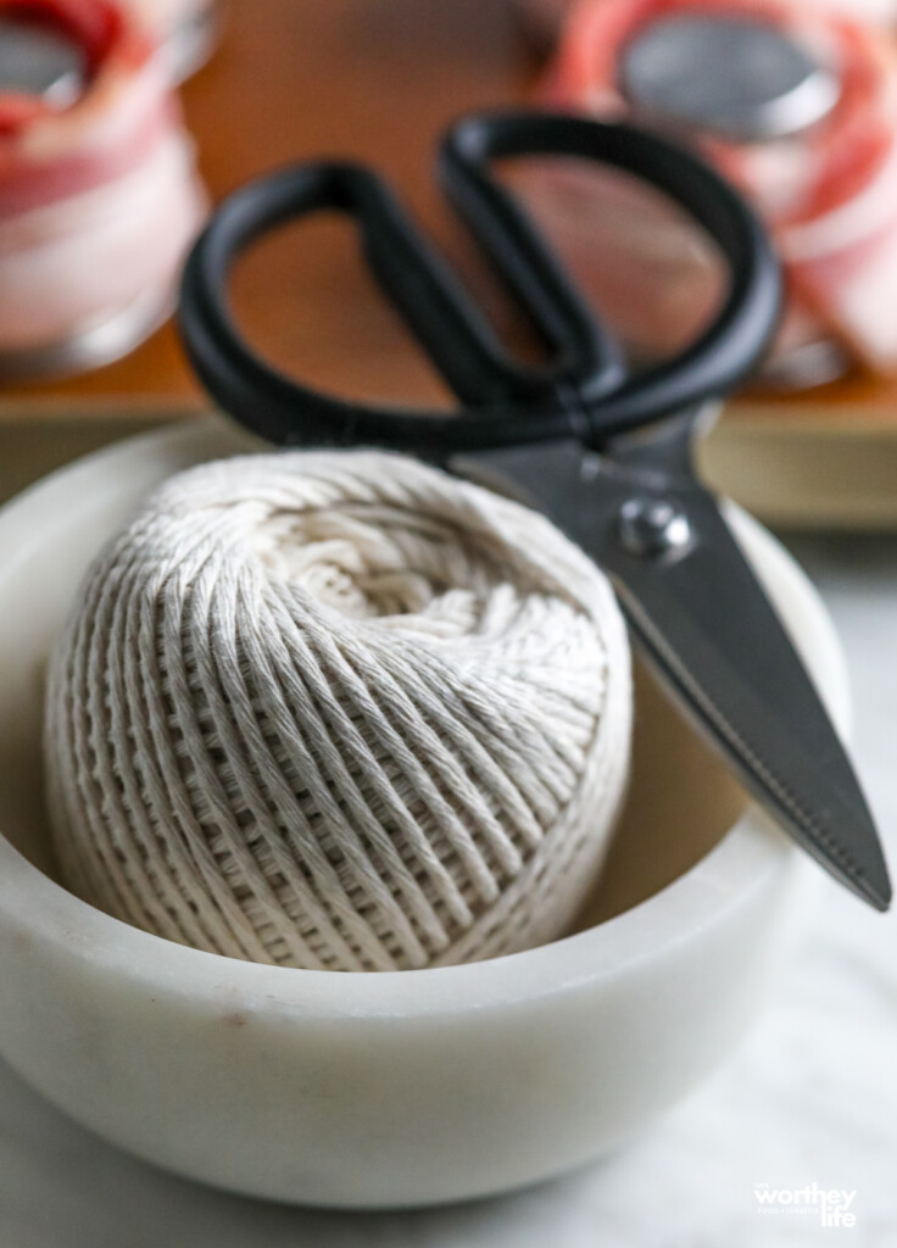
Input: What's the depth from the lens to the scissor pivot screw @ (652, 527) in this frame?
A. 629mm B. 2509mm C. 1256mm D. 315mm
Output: D
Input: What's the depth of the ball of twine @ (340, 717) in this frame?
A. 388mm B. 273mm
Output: B
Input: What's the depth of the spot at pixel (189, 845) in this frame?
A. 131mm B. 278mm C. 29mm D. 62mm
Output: B
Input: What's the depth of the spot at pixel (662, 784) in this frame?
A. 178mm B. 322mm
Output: B
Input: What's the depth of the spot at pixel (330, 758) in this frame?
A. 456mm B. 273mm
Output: B
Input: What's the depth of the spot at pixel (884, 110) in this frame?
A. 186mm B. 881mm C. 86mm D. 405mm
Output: D
